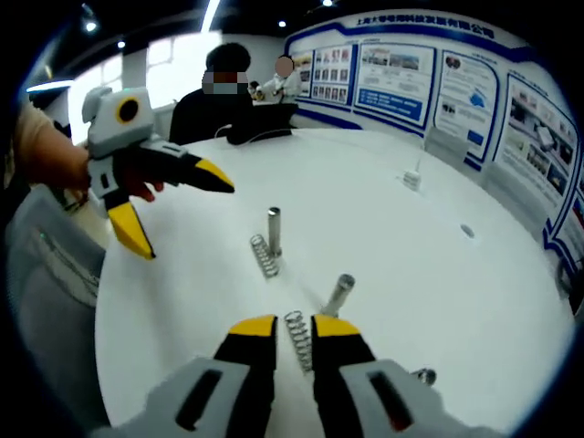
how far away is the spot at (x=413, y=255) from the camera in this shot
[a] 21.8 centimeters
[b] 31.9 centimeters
[a]
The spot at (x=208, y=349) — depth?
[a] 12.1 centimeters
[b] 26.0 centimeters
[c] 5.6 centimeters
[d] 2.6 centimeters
[a]
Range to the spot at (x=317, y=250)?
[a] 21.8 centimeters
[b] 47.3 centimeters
[a]
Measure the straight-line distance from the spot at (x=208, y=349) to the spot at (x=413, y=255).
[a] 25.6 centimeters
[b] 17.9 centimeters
[a]
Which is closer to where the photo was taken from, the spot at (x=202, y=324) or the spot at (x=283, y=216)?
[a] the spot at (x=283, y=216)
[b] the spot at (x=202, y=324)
[b]
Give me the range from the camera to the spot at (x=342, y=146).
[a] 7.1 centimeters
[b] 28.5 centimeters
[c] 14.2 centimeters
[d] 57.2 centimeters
[d]
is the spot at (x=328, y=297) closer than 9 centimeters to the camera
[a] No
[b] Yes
[a]
